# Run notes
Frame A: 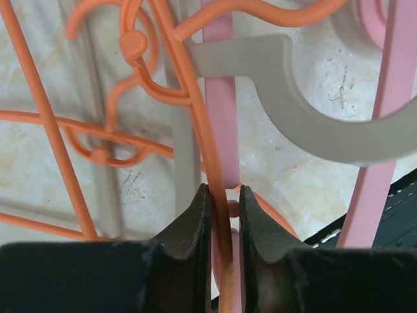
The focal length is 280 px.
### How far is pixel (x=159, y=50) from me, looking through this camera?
20.4 centimetres

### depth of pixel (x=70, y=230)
24.7 centimetres

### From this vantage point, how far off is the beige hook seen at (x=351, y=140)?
10.1 centimetres

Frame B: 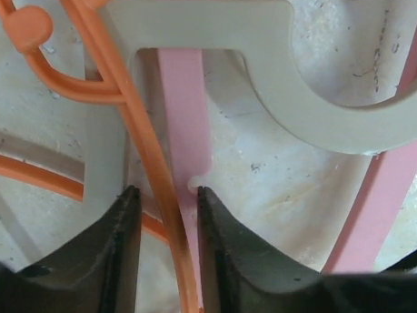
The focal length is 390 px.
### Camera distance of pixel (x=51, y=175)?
15.5 centimetres

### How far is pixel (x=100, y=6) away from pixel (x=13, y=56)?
4.7 centimetres

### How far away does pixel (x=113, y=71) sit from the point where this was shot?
12.5 centimetres

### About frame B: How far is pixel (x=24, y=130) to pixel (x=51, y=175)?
2.1 centimetres

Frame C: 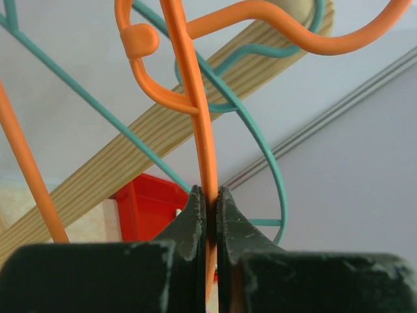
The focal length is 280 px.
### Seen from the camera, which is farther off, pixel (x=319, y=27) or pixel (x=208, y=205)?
pixel (x=319, y=27)

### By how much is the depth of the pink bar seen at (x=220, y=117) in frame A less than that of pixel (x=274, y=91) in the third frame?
54.8 centimetres

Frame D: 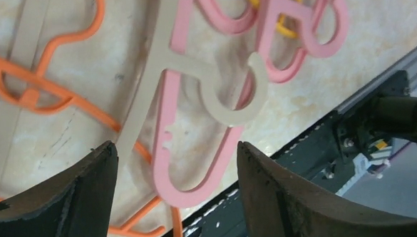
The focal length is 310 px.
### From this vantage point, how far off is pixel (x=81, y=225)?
9.2 centimetres

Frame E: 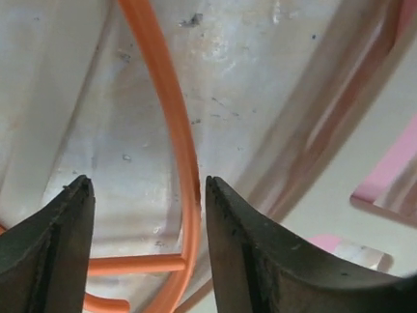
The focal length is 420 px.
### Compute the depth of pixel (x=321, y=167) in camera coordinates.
14.5 centimetres

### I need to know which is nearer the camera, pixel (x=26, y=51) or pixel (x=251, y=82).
pixel (x=26, y=51)

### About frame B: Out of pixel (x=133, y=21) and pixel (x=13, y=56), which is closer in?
pixel (x=133, y=21)

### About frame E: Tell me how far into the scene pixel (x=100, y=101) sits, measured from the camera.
13.5 centimetres

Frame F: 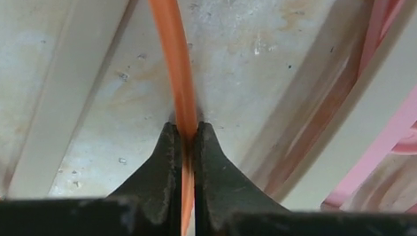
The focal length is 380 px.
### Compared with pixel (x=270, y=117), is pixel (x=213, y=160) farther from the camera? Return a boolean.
false

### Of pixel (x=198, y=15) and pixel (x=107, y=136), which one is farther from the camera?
pixel (x=107, y=136)

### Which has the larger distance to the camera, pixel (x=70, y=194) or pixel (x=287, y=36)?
pixel (x=70, y=194)

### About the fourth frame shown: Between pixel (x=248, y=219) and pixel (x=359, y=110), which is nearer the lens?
pixel (x=248, y=219)

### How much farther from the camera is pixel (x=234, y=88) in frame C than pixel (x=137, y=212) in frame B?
13.1 centimetres

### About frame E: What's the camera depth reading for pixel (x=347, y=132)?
13.9 centimetres

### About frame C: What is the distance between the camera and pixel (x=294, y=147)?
92.1 centimetres

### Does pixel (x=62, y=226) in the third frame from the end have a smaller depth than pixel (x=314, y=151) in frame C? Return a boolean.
true

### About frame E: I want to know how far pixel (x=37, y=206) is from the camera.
15.5 centimetres

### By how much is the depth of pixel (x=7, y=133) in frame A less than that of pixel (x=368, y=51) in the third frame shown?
47.4 centimetres

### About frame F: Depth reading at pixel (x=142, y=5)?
11.9 centimetres

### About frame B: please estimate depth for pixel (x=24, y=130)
15.3 centimetres

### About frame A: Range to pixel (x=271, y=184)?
23.3 centimetres

